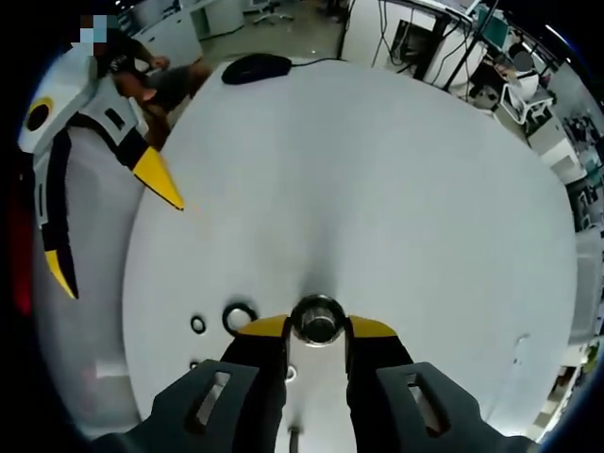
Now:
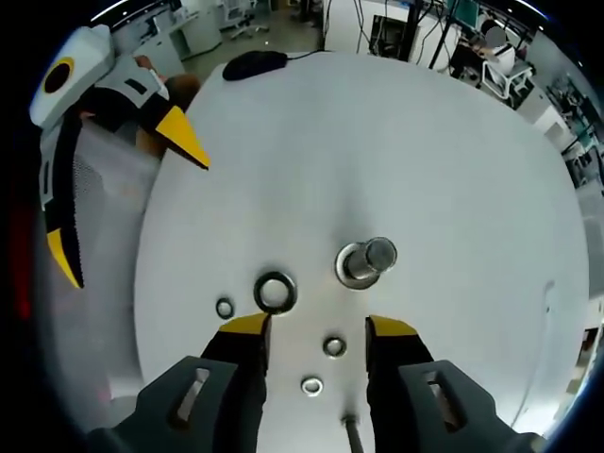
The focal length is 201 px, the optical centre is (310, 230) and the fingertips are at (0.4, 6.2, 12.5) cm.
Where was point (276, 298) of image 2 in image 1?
[240, 324]
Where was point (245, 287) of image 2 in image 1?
[216, 309]
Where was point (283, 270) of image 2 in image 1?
[248, 301]
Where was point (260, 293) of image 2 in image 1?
[226, 319]
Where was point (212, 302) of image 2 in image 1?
[187, 318]
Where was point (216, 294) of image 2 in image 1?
[191, 312]
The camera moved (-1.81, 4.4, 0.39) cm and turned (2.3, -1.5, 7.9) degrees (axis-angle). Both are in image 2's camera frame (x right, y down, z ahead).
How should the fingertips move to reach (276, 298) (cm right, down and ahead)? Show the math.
Match in image 1: (240, 324)
Lens distortion: too large to triangulate
Estimated depth ≈ 15.1 cm
Right of the camera ≈ -2.7 cm
Down from the camera ≈ 5.4 cm
Offset = (right, down, depth) - fingertips = (-2.7, 5.4, 15.1) - (0.4, 6.2, 12.5) = (-3.1, -0.8, 2.6) cm
Is that point where the fingertips would close? no
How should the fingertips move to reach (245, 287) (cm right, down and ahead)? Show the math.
Match in image 1: (216, 309)
Lens distortion: too large to triangulate
Estimated depth ≈ 15.4 cm
Right of the camera ≈ -5.3 cm
Down from the camera ≈ 4.7 cm
Offset = (right, down, depth) - fingertips = (-5.3, 4.7, 15.4) - (0.4, 6.2, 12.5) = (-5.7, -1.5, 2.9) cm
Is that point where the fingertips would close? no
